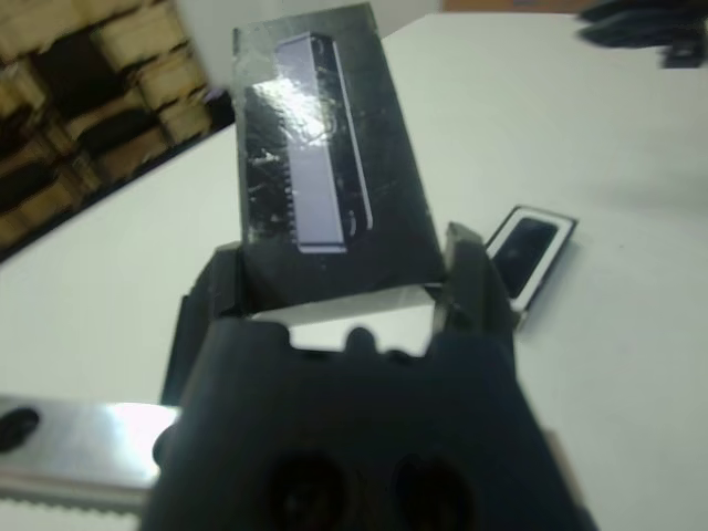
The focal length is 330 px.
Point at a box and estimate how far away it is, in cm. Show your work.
Pixel: (337, 224)
Edge pixels: (240, 179), (410, 149)
Size in pixels = √((410 - 240)² + (179 - 149)²) = 173 px
True size ≈ 5.6 cm
Depth = focal length × true size / size in pixels = 330 × 5.6 / 173 = 10.7 cm
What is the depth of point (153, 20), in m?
2.098
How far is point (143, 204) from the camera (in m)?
0.495
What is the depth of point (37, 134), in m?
1.814
